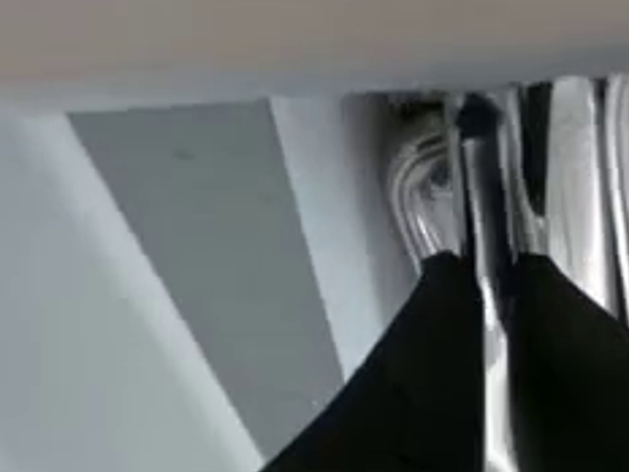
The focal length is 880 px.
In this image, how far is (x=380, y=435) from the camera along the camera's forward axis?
2.57 inches

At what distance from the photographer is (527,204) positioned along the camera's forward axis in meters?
0.127

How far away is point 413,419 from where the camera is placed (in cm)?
6.7

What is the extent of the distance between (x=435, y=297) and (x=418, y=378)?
0.020 metres

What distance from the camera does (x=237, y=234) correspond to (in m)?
0.151

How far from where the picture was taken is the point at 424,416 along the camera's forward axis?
6.8 cm

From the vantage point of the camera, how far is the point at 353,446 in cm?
6.4

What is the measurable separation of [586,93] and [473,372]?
0.179 feet

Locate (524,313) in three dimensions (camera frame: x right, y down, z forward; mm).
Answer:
(21, 8, 89)

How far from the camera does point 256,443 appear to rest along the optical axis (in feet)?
0.638

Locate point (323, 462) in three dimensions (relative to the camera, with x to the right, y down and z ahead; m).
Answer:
(0.001, 0.015, 0.062)

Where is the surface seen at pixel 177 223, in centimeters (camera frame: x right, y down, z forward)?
(-2.3, -0.2, 15.2)

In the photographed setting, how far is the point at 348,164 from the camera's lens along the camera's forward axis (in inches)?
5.11

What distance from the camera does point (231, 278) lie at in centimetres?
15.9
